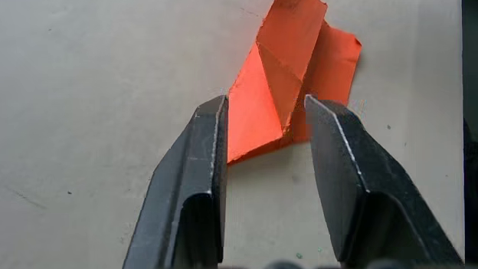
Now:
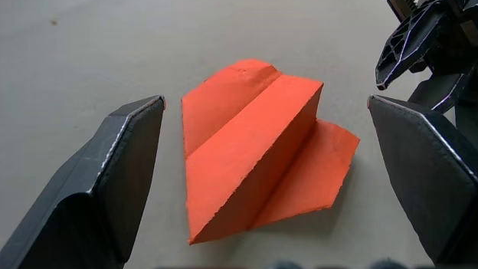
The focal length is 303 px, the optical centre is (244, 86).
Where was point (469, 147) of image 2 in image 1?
on the gripper
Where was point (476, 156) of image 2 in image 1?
on the gripper
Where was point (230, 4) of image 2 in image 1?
out of view
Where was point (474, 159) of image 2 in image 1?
on the gripper
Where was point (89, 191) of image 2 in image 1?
on the gripper
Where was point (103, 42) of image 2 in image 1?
out of view
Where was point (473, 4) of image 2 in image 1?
out of view
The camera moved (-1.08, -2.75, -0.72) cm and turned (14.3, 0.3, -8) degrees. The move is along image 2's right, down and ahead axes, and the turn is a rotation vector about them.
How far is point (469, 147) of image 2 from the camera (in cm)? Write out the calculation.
Match in image 1: it moves with the camera, so can't triangulate
Depth by eye ≈ 6.5 cm
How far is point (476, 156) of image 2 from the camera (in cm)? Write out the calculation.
Match in image 1: it moves with the camera, so can't triangulate
Depth by eye ≈ 6.2 cm
